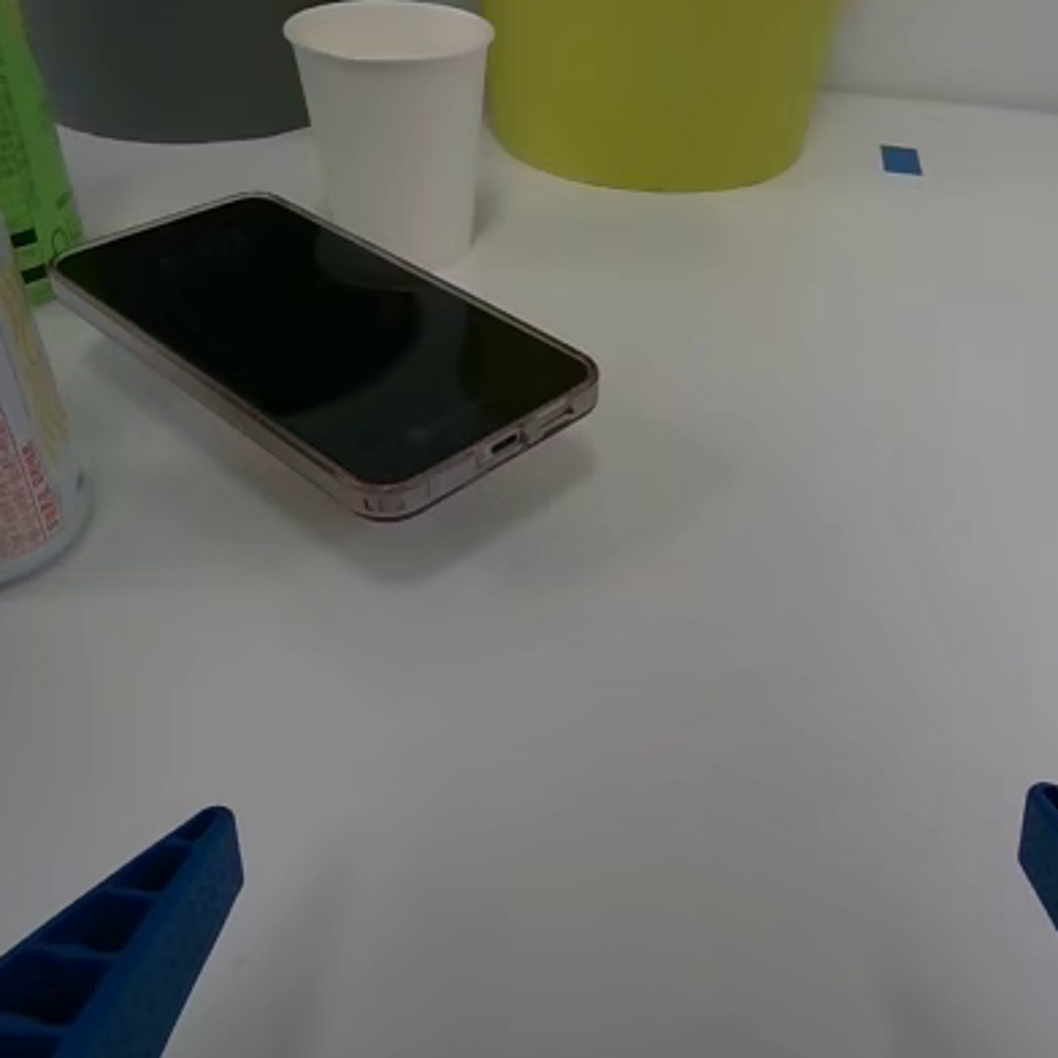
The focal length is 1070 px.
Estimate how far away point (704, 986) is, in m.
0.196
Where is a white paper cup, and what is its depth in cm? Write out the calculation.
Position in the image: (393, 115)
Opposite edges: (312, 126), (482, 140)
Apparent size = √((482 − 312)² + (140 − 126)²) = 171 px
Real size ≈ 6.1 cm
Distance = focal length × real size ÷ apparent size = 1070 × 6.1 ÷ 171 = 38.2 cm
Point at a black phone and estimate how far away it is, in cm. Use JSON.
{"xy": [323, 347], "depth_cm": 28.6}
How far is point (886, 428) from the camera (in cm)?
34.4
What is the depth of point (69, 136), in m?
0.489
